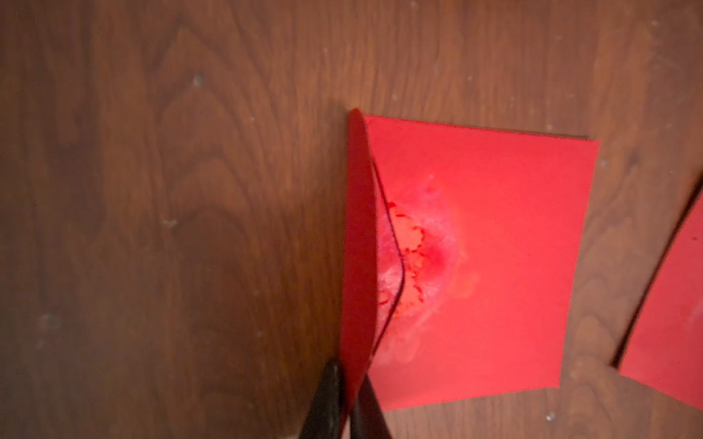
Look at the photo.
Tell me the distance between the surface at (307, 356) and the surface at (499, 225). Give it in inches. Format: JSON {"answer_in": 3.6}
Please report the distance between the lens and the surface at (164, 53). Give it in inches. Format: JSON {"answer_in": 2.9}
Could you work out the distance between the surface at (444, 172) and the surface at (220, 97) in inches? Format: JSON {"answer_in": 3.2}
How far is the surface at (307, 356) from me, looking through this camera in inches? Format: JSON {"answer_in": 3.7}
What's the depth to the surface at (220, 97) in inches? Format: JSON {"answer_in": 3.1}
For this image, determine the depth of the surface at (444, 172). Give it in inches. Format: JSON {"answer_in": 3.7}
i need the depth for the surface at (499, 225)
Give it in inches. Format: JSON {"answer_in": 4.0}
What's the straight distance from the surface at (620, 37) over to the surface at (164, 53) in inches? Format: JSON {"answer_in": 7.0}
